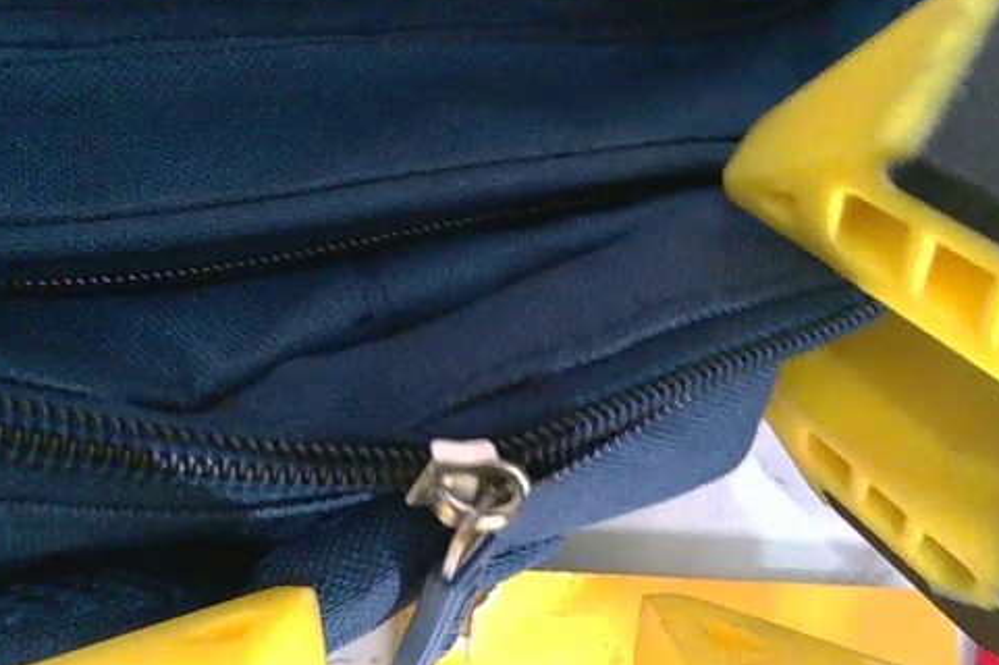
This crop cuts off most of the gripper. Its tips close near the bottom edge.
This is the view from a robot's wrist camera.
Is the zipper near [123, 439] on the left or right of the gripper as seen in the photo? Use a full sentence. With respect to the fingers, the zipper near [123, 439] is located on the left.
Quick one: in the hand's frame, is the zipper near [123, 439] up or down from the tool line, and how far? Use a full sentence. In the end effector's frame, the zipper near [123, 439]'s up/down displacement from the approach line is 2.6cm up.
